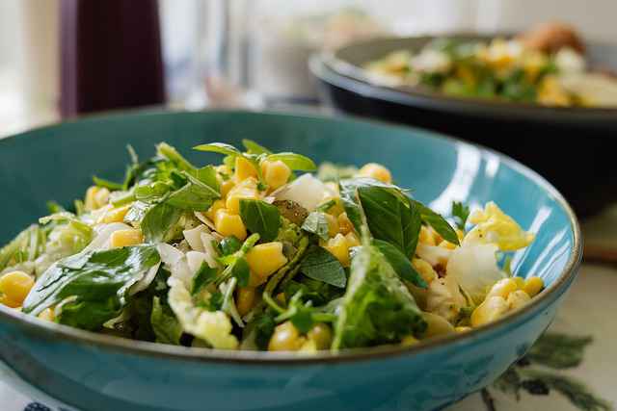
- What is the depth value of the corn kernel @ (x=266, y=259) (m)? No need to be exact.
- 0.32 meters
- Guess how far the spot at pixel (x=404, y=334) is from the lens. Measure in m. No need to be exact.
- 0.30 meters
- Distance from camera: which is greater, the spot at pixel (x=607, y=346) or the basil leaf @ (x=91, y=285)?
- The spot at pixel (x=607, y=346)
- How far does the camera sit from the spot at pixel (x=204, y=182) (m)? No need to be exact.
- 0.35 meters
